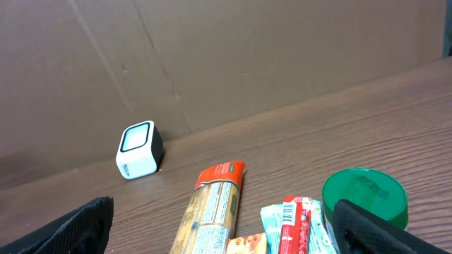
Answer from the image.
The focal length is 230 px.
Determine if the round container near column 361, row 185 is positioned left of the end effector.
no
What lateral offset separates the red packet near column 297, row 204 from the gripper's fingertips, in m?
right: 0.086 metres
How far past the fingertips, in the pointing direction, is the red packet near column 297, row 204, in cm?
13.5 centimetres
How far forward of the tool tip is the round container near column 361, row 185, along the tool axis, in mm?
92 millimetres
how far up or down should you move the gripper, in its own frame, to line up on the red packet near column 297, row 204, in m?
down: 0.125 metres
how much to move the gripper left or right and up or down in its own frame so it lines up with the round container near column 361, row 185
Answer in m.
right: 0.123 metres and down: 0.062 metres
